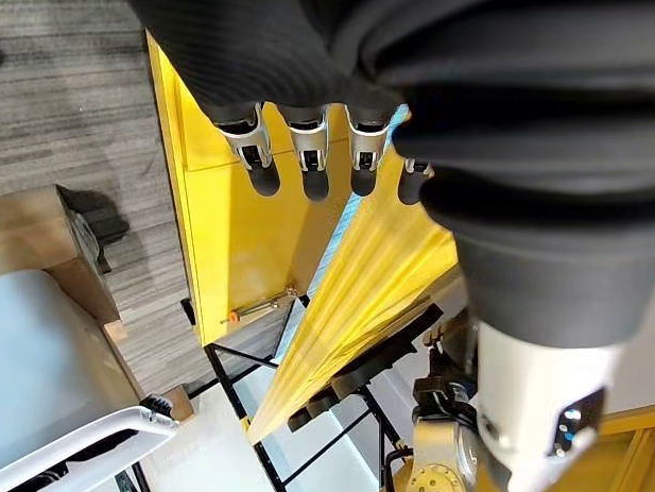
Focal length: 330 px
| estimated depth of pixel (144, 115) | 0.750 m |
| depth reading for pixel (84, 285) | 0.687 m |
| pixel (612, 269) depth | 0.062 m |
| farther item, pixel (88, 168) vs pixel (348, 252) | pixel (88, 168) |
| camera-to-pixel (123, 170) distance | 0.818 m |
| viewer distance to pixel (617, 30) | 0.043 m |
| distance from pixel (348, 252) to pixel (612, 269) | 0.180 m |
